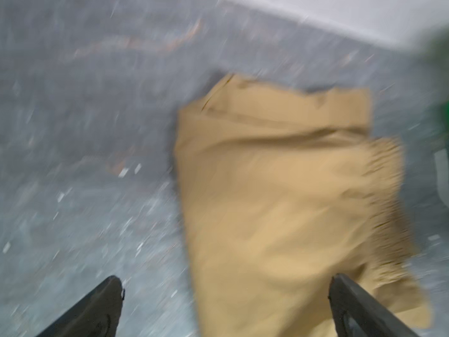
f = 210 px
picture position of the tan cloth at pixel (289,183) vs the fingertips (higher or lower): Higher
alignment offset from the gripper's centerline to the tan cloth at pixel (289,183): Right by 7 centimeters, down by 3 centimeters
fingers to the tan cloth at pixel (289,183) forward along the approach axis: 14 centimeters
